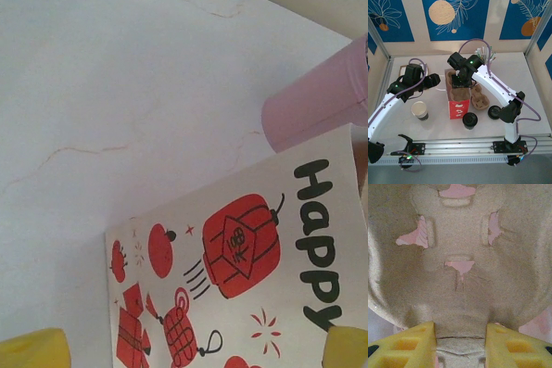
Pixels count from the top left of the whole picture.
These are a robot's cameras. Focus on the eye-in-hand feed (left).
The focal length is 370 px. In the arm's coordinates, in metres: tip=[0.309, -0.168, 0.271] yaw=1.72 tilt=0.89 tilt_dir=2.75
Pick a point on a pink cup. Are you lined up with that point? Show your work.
Pink cup: at (325, 95)
Where the gripper would land if lowered vertically: (33, 325)
Gap right in the image: about 0.261 m
Gap up in the image: about 0.243 m
Image right, in the arm's axes = (cos(yaw), sin(yaw)) = (cos(1.72), sin(1.72)) = (-0.149, 0.989)
Image up, in the arm's axes = (-sin(yaw), cos(yaw)) = (-0.989, -0.149)
Move = gap right * image right + gap up * image up = 0.261 * (-0.149, 0.989) + 0.243 * (-0.989, -0.149) = (-0.279, 0.222) m
Goal = tip + move = (0.309, -0.168) + (-0.279, 0.222) = (0.030, 0.054) m
Length of the move = sqrt((-0.279)^2 + 0.222^2) = 0.357 m
Lined up (within 0.02 m)? 0.357 >= 0.02, so no
